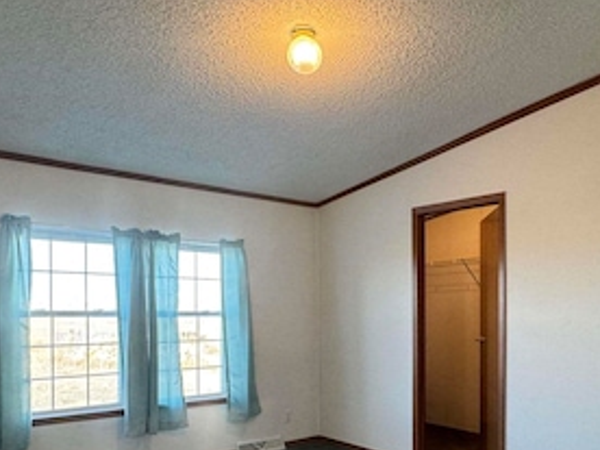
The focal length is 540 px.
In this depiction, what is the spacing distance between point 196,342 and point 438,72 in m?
2.99

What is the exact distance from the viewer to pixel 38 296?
4.18 m

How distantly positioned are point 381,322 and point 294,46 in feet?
8.59

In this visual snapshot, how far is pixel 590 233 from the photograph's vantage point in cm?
311

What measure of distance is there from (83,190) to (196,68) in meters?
1.72

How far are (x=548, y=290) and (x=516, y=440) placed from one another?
106cm

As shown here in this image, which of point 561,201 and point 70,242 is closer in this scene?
point 561,201

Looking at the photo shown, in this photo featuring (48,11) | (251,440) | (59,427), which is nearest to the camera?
(48,11)

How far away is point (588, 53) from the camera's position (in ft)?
9.69

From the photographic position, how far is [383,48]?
295cm

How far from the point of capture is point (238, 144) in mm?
4073

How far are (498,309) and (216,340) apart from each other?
251cm

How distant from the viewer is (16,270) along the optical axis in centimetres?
395

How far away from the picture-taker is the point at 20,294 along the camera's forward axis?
3.92 meters

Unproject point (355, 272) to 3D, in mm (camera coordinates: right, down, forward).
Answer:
(544, 479, 4955)

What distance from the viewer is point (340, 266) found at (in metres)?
5.16

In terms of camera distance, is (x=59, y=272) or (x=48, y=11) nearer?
(x=48, y=11)

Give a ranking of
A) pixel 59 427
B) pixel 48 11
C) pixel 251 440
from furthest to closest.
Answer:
pixel 251 440
pixel 59 427
pixel 48 11

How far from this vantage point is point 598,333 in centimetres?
296

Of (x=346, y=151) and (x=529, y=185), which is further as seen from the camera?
(x=346, y=151)

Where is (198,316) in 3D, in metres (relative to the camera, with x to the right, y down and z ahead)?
(-0.84, 0.84, 4.80)

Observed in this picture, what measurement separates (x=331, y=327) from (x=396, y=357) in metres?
0.98

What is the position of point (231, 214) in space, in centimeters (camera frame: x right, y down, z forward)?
(-56, -4, 503)
